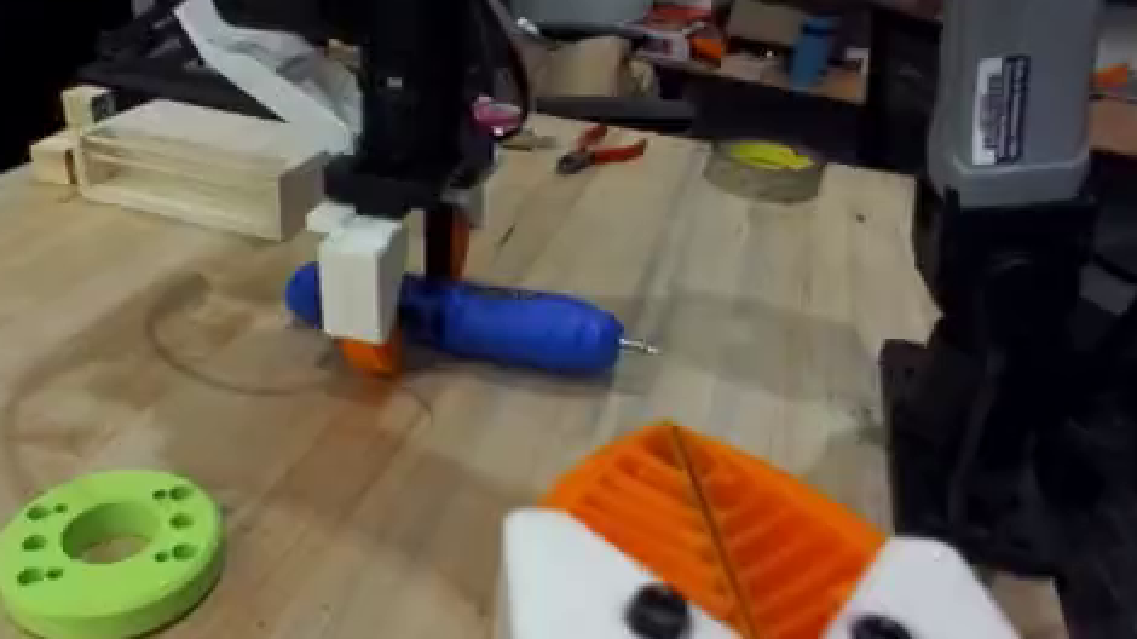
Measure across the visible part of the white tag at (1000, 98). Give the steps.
Physical size ≈ 4.4 cm
Opposite edges: (996, 164), (1004, 56)
Size in pixels = sqrt((1004 - 996)^2 + (164 - 56)^2) = 108 px
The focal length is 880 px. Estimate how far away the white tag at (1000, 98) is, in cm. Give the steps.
Depth = focal length * physical size / size in pixels = 880 * 4.4 / 108 = 35.9 cm
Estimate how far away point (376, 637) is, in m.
0.354
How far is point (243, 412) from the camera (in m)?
0.475
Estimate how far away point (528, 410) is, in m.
0.496
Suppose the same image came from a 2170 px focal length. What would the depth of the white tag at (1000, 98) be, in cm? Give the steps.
Depth = focal length * physical size / size in pixels = 2170 * 4.4 / 108 = 88.4 cm
